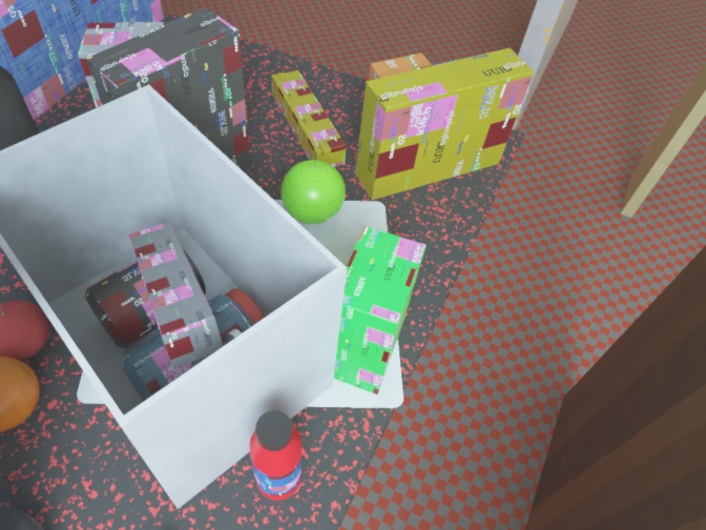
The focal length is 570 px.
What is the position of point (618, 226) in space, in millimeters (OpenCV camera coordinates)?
(774, -112, 1731)

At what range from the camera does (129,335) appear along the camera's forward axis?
587 mm

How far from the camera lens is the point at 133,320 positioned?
1.911 feet

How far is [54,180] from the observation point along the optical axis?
0.55 meters

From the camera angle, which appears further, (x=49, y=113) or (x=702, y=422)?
(x=49, y=113)

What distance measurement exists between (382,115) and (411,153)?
87mm

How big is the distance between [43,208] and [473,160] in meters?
0.56

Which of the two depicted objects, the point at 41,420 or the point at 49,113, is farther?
the point at 49,113

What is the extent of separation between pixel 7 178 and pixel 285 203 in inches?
12.59

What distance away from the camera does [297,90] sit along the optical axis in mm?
868

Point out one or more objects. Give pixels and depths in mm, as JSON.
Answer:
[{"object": "box", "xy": [438, 121], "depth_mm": 726}, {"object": "bottle", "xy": [276, 455], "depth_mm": 464}]

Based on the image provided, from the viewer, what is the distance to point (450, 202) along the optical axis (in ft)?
2.64

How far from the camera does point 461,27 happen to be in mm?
2313

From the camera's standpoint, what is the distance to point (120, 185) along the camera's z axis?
61.6cm

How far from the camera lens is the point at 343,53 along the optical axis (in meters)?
2.16

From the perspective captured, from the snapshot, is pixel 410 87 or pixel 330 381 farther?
pixel 410 87

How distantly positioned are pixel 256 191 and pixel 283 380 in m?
0.17

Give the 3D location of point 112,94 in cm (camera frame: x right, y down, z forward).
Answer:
(-26.2, -18.6, 60.0)
